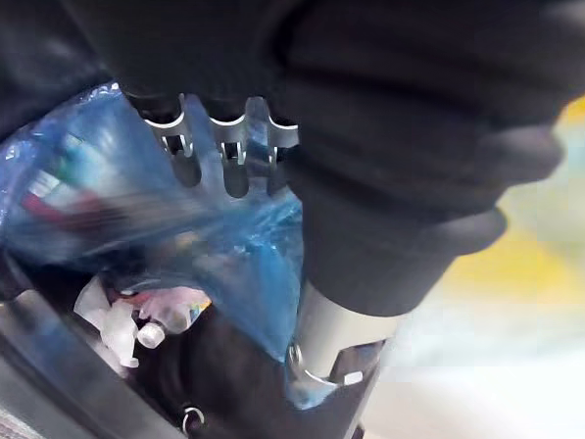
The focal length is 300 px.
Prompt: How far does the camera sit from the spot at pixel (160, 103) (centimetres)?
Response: 11.1 centimetres

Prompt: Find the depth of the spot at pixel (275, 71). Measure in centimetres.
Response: 6.8 centimetres

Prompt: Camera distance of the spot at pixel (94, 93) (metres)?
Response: 0.242 metres

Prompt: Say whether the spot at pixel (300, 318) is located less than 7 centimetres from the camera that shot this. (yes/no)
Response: no

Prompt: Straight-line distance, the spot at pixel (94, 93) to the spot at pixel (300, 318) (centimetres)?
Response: 24.9 centimetres

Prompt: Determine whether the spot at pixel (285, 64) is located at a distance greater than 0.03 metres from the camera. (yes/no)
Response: yes

